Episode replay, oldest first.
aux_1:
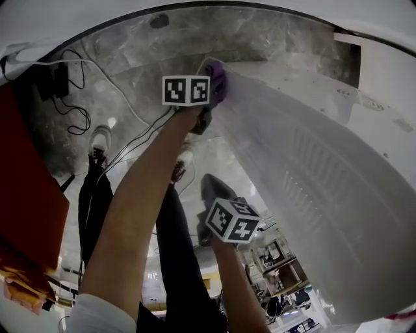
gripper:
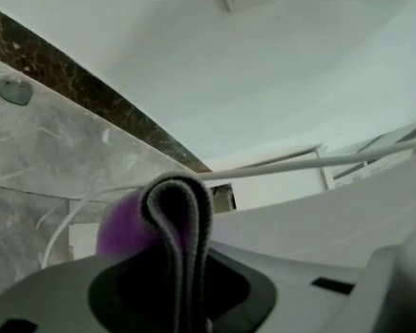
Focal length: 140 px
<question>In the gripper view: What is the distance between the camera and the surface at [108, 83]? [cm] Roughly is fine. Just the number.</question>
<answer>21</answer>
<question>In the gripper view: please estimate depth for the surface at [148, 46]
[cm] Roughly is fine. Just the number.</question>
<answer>17</answer>
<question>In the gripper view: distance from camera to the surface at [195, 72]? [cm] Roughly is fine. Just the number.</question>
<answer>24</answer>
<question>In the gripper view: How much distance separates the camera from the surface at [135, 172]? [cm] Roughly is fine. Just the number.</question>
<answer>37</answer>
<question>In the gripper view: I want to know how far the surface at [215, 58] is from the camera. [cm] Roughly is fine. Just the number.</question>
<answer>22</answer>
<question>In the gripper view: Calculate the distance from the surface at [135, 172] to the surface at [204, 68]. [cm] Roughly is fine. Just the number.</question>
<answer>31</answer>
